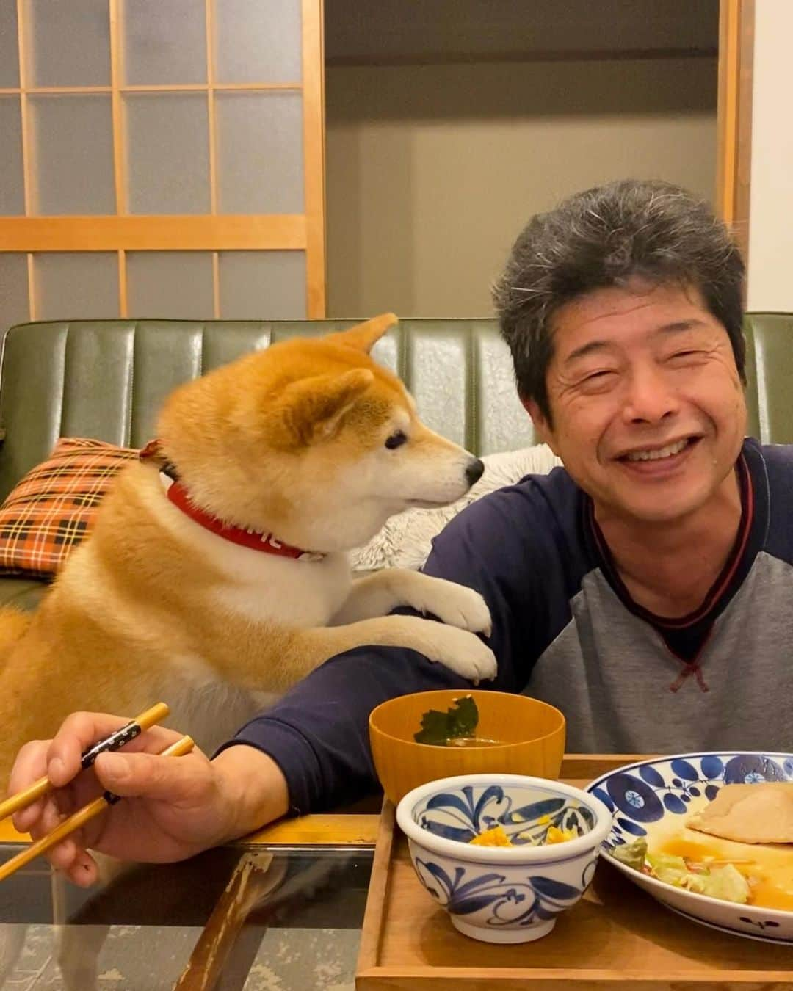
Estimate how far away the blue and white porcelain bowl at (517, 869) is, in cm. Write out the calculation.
Edge pixels: (396, 823), (611, 823)
Real span ≈ 11.4 cm
Span in pixels = 611 − 396 = 215 px
Focal length ≈ 940 px
Distance = focal length × real span ÷ span in pixels = 940 × 11.4 ÷ 215 = 49.8 cm
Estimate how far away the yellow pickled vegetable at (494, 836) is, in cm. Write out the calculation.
Edge pixels: (470, 841), (511, 842)
Real span ≈ 2.4 cm
Span in pixels = √((511 − 470)² + (842 − 841)²) = 41 px
Distance = focal length × real span ÷ span in pixels = 940 × 2.4 ÷ 41 = 55.0 cm
